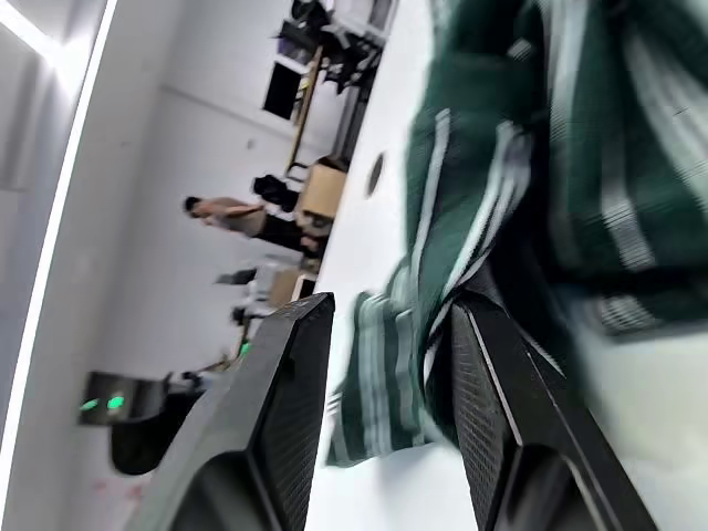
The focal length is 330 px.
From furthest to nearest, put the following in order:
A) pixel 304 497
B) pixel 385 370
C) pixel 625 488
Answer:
pixel 385 370 > pixel 304 497 > pixel 625 488

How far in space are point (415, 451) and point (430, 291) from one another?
0.154 metres

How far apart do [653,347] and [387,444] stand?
14.1cm

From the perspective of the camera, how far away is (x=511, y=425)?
55 millimetres

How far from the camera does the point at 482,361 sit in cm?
6.4

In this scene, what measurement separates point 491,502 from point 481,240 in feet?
0.194

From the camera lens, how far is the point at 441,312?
0.085 meters

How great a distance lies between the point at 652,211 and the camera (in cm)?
7.9

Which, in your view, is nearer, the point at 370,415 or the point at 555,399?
the point at 555,399

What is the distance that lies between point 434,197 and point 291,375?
62 mm

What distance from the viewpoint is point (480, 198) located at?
0.304ft

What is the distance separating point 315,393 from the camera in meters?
0.078

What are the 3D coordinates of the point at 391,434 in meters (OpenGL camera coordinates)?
(0.015, -0.085, -0.190)

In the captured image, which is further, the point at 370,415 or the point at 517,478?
the point at 370,415

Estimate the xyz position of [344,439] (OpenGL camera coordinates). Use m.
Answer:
(-0.012, -0.092, -0.198)

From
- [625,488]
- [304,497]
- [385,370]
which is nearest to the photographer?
[625,488]

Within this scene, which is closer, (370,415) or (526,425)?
(526,425)

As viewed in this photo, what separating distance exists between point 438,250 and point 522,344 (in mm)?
33

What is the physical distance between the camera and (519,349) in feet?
0.216

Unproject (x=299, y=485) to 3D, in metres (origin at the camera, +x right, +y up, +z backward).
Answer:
(-0.013, -0.041, -0.068)

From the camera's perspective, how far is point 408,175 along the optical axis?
10.0 centimetres

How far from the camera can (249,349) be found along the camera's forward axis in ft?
0.219

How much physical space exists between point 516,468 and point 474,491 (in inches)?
0.81
